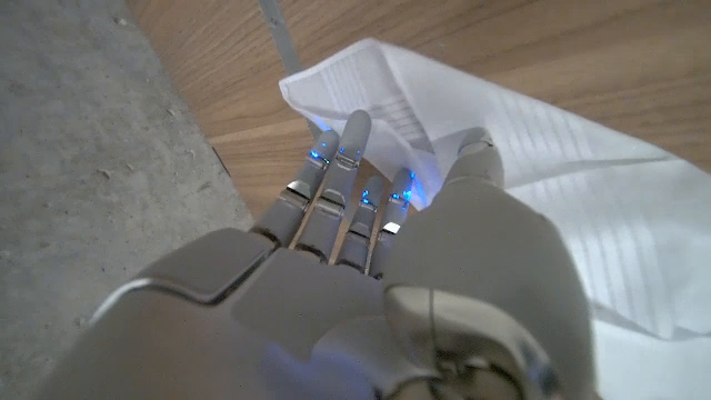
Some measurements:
Query: Work out how far pixel <352, 106> is from the camera's viewpoint. (in inches)
Result: Approximately 6.1 inches.
Query: Work out how far pixel <241, 39> is from the camera's viewpoint. (in inches)
Result: Approximately 6.8 inches.
Query: Work out how far pixel <622, 95> is from the camera's viewpoint. (in inches)
Result: Approximately 4.0 inches.
Query: Work out how far pixel <568, 151> is from the camera's viewpoint. (in inches)
Result: Approximately 4.7 inches.
Query: Work out how far pixel <176, 36> is from the camera's viewpoint. (in inches)
Result: Approximately 8.1 inches.
